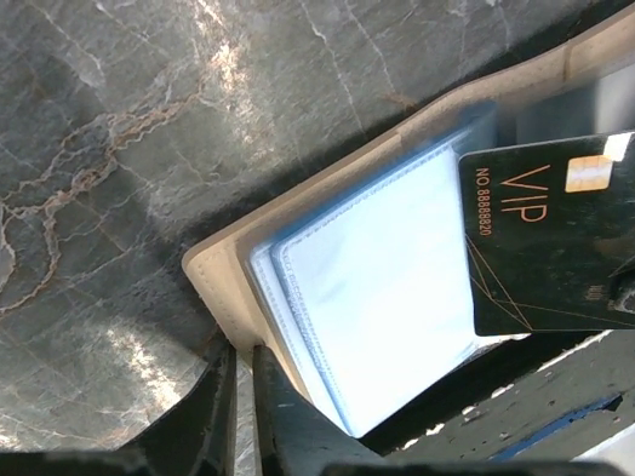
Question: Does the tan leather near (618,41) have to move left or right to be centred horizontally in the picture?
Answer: left

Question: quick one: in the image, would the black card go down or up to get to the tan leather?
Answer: up

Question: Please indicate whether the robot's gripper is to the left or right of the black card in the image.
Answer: left

